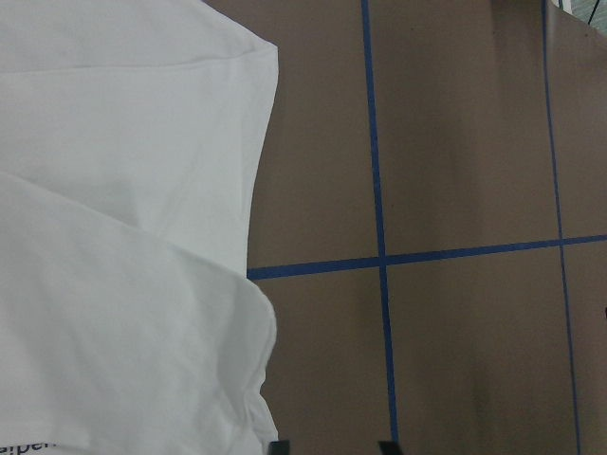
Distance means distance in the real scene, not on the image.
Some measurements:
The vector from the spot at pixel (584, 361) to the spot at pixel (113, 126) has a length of 78.0 centimeters.
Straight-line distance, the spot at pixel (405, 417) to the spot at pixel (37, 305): 35.9 centimeters.
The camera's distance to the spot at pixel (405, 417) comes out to 45.6 centimeters.
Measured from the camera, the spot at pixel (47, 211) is 27.5 centimeters away.
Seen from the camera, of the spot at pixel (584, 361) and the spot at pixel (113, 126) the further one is the spot at pixel (584, 361).
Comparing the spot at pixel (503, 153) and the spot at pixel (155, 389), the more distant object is the spot at pixel (503, 153).
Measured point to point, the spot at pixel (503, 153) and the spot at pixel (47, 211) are 56.4 centimeters apart.
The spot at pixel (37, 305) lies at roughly 26.5 centimeters from the camera.
